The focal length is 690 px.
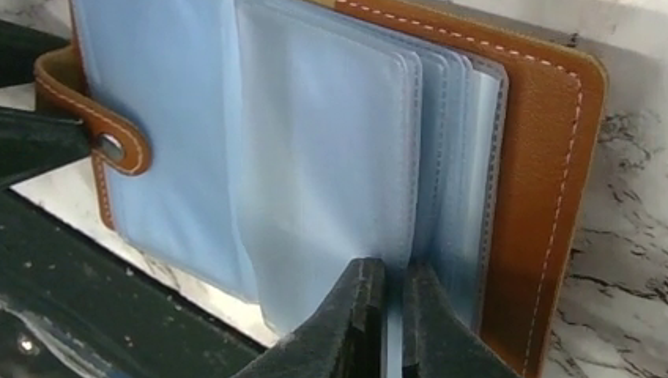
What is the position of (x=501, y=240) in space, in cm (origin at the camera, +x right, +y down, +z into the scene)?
(3.5, 1.1, 14.1)

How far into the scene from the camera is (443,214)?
0.14 m

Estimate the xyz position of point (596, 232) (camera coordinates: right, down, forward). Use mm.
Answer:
(55, 9, 137)

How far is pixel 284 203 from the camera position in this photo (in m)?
0.17

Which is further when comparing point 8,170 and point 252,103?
point 8,170

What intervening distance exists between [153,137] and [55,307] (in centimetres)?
14.3

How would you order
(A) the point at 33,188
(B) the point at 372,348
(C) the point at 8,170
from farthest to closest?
(A) the point at 33,188 > (C) the point at 8,170 > (B) the point at 372,348

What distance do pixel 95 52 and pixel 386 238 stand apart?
0.328 ft

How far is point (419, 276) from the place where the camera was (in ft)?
0.42

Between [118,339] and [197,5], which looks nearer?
[197,5]

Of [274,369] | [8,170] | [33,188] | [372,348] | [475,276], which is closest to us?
[274,369]

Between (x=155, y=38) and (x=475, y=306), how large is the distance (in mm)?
103

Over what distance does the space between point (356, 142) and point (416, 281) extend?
36 mm

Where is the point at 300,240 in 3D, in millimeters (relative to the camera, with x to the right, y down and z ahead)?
(-8, 12, 169)

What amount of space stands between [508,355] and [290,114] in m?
0.07

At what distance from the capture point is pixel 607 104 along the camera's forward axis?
0.12 metres

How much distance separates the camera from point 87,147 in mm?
206

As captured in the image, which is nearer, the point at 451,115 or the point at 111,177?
the point at 451,115

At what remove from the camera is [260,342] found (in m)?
0.23

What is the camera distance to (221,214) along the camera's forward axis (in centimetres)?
19.1

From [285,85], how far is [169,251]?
3.29 inches

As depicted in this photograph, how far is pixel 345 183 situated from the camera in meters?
0.15

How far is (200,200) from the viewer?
0.19 m
